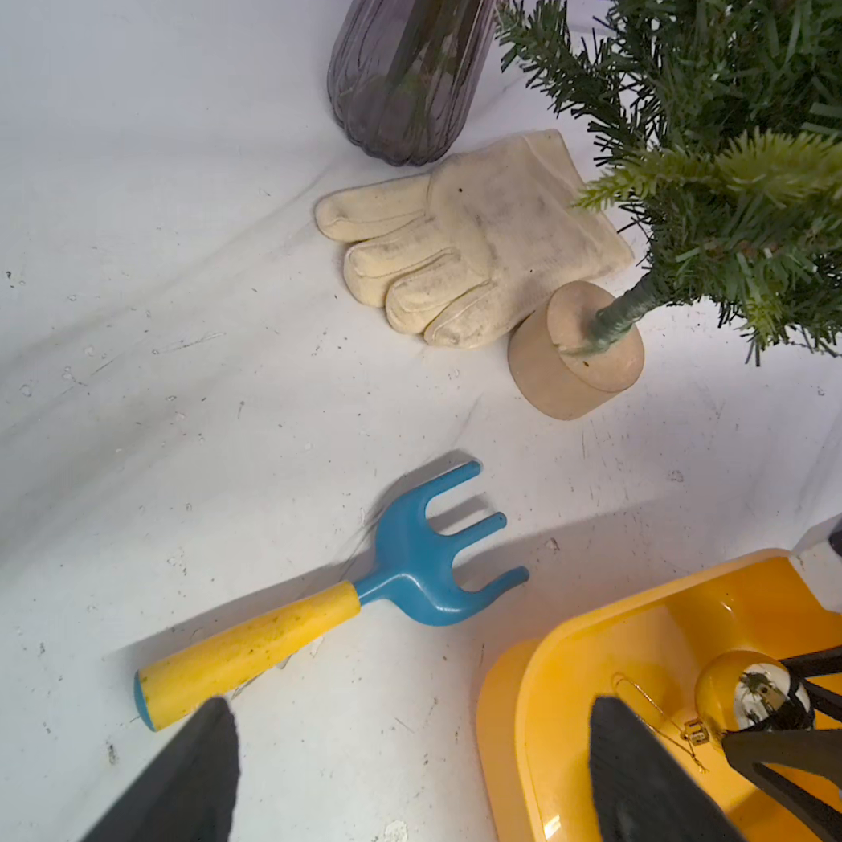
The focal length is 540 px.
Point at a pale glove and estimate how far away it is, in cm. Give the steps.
Position in the image: (473, 235)
Edges: (438, 167), (516, 324)
Span in the image = sqrt((516 - 438)**2 + (324 - 167)**2) = 175 px
Real span ~ 12.4 cm
Depth = focal length * real span / span in the image = 540 * 12.4 / 175 = 38.3 cm
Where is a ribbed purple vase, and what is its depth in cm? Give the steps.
Position in the image: (414, 38)
Edges: (346, 20), (482, 63)
Span in the image = sqrt((482 - 346)**2 + (63 - 20)**2) = 143 px
Real span ~ 9.0 cm
Depth = focal length * real span / span in the image = 540 * 9.0 / 143 = 34.0 cm
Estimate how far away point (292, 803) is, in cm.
25.1
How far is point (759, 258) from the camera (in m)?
0.176
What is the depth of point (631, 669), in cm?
33.8
